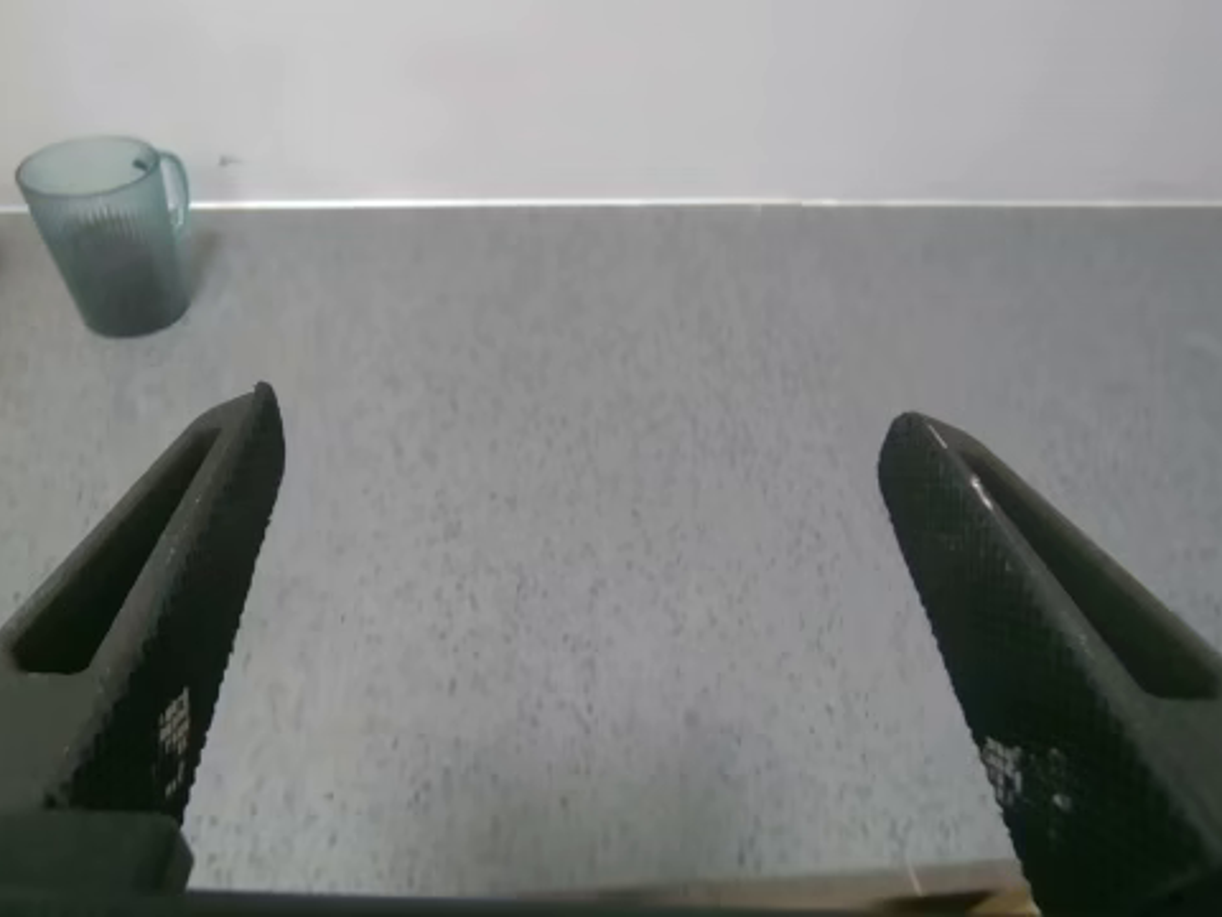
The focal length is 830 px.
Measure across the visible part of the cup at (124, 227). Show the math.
True span ≈ 13.9 cm
Endpoints: (80, 138), (172, 322)
Apparent span = √((172 - 80)² + (322 - 138)²) = 206 px
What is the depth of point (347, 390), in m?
0.532
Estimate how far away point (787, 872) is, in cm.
33.2
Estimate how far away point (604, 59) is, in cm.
64.2
